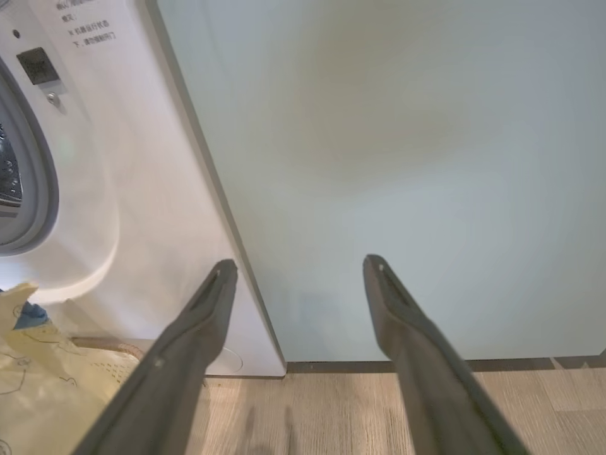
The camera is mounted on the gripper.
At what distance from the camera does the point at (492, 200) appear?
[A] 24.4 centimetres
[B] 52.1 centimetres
A
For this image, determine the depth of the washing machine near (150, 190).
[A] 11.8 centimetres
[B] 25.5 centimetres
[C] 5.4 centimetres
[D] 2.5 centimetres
B
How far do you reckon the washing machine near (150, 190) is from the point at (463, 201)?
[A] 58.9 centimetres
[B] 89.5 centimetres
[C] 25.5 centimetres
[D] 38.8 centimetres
C
